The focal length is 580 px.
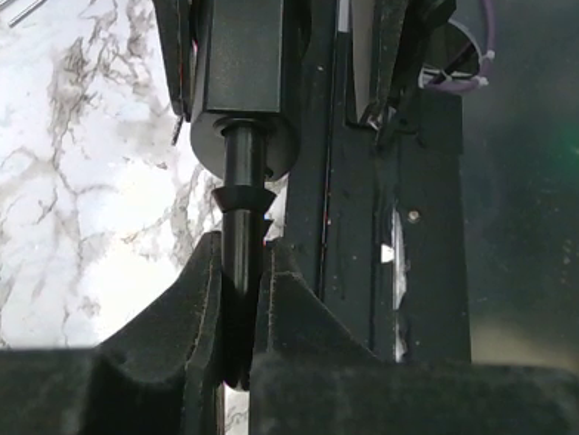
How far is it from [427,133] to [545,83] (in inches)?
6.04

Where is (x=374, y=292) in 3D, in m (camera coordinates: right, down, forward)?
(0.069, 0.061, 0.484)

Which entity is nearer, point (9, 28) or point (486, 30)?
point (9, 28)

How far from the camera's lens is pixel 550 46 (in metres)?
0.613

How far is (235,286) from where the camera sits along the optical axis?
11.0 cm

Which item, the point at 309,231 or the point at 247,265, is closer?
the point at 247,265

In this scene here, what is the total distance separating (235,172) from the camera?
0.384 feet

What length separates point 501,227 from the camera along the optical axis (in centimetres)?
52.3

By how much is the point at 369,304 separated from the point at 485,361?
101mm

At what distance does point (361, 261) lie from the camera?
1.612ft

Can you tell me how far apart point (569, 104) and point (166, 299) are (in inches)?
23.18

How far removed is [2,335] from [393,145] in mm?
361

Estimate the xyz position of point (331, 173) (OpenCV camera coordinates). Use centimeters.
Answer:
(3.7, -3.9, 51.7)

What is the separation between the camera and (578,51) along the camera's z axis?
0.617 meters

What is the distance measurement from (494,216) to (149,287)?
0.307m

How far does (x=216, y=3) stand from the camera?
11.6 cm

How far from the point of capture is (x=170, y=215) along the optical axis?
47.6cm

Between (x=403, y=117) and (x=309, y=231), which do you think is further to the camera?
(x=403, y=117)

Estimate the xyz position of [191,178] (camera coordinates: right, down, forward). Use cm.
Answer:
(-8.4, -3.4, 49.2)

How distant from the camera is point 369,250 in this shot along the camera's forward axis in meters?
0.496

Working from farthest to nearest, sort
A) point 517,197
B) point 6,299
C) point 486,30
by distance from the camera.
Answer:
1. point 486,30
2. point 517,197
3. point 6,299

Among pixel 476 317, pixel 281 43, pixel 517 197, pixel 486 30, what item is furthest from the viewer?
pixel 486 30
